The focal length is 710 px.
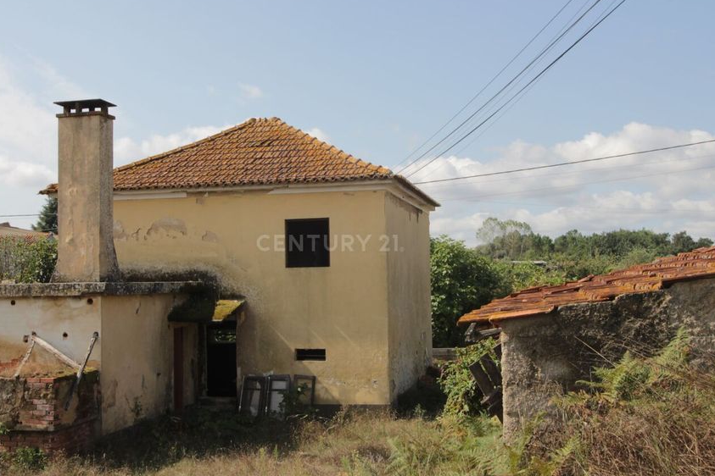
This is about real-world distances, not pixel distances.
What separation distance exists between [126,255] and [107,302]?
423 centimetres

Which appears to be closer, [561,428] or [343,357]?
[561,428]

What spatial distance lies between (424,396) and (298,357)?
301 centimetres

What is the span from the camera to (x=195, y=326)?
48.3ft

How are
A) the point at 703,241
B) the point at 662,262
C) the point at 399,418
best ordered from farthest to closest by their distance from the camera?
the point at 703,241 > the point at 399,418 > the point at 662,262

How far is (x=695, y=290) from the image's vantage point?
6.11 meters

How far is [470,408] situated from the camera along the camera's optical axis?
993 cm

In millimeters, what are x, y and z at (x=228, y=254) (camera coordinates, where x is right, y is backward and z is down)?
(-2698, -14727, 348)

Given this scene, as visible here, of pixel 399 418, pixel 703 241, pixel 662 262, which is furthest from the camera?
pixel 703 241

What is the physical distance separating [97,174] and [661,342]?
9.57m

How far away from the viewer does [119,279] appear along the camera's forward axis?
12.6 meters

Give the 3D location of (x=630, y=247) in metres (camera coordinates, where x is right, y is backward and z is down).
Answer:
(25.71, -68.03, 0.94)

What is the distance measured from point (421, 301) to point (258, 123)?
19.9 feet

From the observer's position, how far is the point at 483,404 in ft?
31.9

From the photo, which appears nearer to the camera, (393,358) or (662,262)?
(662,262)

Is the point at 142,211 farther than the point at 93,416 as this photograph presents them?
Yes

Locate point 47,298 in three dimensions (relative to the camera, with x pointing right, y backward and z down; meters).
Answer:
(-4.93, -11.09, 0.96)

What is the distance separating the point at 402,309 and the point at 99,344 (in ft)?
22.5

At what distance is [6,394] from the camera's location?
32.4 ft

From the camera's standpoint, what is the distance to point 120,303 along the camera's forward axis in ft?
37.8

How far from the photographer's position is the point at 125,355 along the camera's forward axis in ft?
38.3

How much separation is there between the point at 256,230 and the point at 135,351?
12.3 feet

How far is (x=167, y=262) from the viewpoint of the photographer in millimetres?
14963
